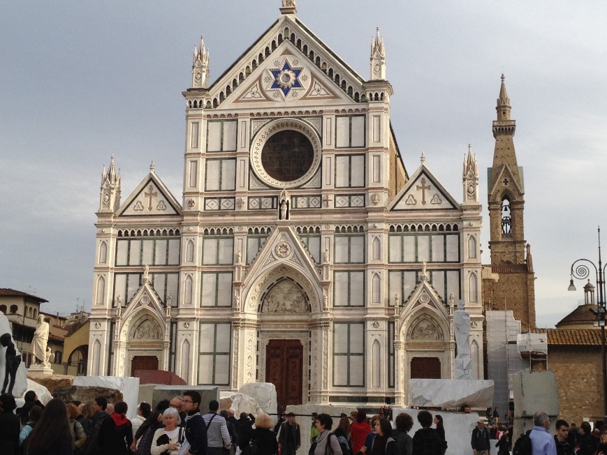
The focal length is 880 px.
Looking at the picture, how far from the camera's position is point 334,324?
38548mm

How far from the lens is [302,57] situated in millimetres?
40915

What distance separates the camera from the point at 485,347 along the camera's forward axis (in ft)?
130

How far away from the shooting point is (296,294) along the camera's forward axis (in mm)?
39818

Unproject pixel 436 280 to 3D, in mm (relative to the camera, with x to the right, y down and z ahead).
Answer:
(5786, 2286, 38302)

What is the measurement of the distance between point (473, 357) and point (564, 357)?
12.7ft

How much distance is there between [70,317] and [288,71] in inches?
1629

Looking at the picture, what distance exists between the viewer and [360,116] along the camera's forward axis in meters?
40.0

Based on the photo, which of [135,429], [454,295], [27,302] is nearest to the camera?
[135,429]

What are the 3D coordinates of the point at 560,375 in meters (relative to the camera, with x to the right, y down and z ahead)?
(10.73, 6.19, 36.90)

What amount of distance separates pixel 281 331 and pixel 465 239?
29.9 feet

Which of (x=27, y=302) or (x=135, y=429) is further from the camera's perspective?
(x=27, y=302)

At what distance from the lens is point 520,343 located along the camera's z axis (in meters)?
38.4

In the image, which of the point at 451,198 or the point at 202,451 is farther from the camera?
the point at 451,198

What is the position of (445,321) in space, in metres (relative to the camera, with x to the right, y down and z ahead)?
(6.06, 4.00, 37.60)

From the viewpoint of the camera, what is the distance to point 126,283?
4038 cm

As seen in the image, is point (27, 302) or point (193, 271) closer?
point (193, 271)

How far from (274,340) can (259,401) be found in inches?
369

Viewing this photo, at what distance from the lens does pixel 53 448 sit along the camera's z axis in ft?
28.0

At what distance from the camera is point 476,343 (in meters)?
37.0

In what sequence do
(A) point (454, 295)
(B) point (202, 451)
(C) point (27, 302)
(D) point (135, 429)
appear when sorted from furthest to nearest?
1. (C) point (27, 302)
2. (A) point (454, 295)
3. (D) point (135, 429)
4. (B) point (202, 451)

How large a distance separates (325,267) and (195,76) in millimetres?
11210

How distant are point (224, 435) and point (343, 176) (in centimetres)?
2786
